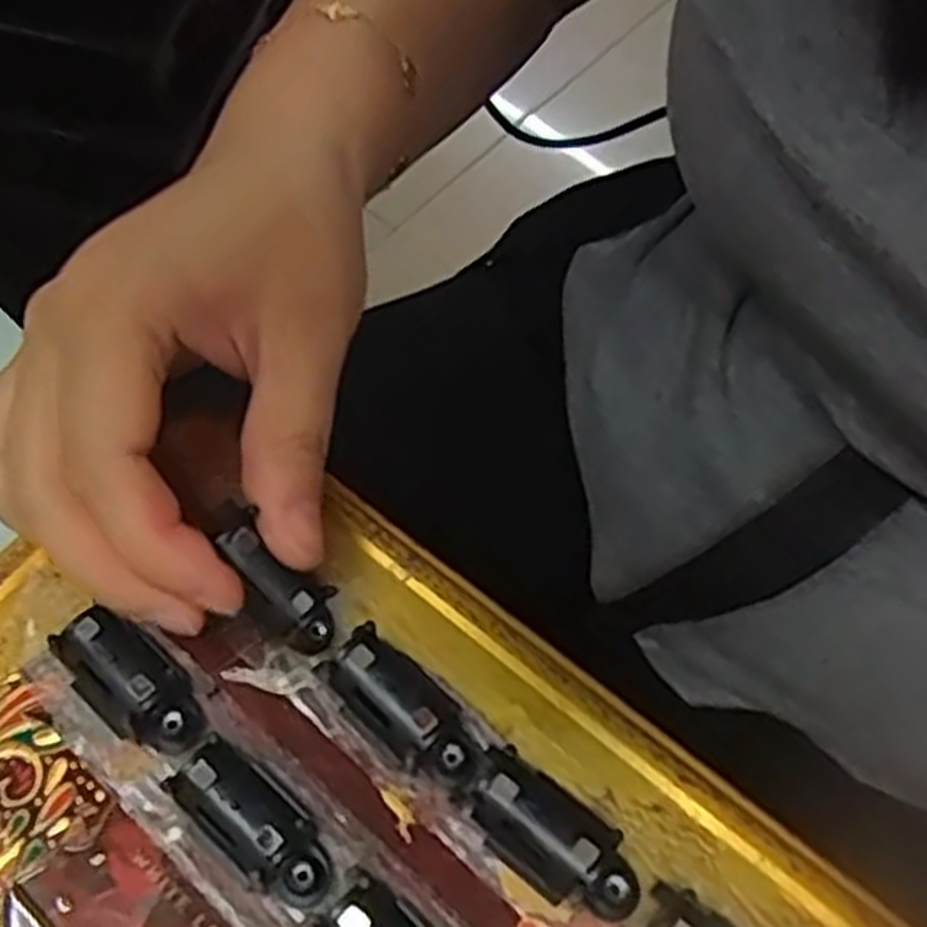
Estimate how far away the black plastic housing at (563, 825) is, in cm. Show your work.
Endpoints: (476, 783), (636, 907)
True size ≈ 3.8 cm
Size in the image = sqrt((636 - 476)^2 + (907 - 783)^2) = 202 px
Focal length ≈ 1020 px
Distance = focal length * true size / size in the image = 1020 * 3.8 / 202 = 19.2 cm
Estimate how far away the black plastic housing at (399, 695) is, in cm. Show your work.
Endpoints: (342, 645), (474, 774)
True size ≈ 3.7 cm
Size in the image = sqrt((474 - 342)^2 + (774 - 645)^2) = 185 px
Distance = focal length * true size / size in the image = 1020 * 3.7 / 185 = 20.4 cm
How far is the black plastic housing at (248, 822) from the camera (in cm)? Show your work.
Endpoints: (188, 759), (326, 896)
True size ≈ 3.7 cm
Size in the image = sqrt((326 - 188)^2 + (896 - 759)^2) = 194 px
Distance = focal length * true size / size in the image = 1020 * 3.7 / 194 = 19.5 cm
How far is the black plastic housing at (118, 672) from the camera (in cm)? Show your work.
Endpoints: (70, 622), (193, 746)
True size ≈ 3.6 cm
Size in the image = sqrt((193 - 70)^2 + (746 - 622)^2) = 175 px
Distance = focal length * true size / size in the image = 1020 * 3.6 / 175 = 21.0 cm
